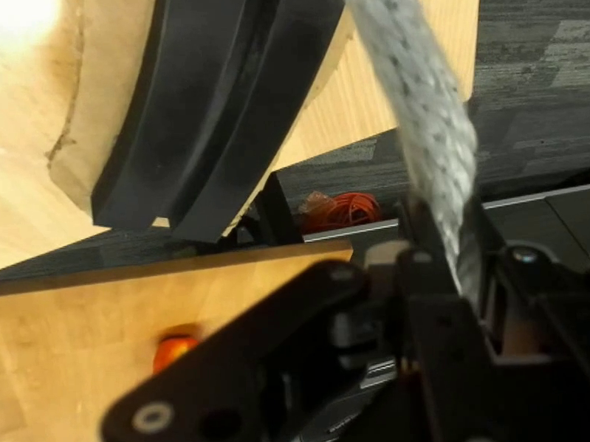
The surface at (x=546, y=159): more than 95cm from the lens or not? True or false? True
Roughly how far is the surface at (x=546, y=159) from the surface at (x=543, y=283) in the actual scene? 208.2cm
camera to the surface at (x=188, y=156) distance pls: 24.7cm
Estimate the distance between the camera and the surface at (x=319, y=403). 11.4cm
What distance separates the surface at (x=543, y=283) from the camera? 10.9cm
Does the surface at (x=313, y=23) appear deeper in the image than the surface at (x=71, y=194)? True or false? False
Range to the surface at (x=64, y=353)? 75.1cm
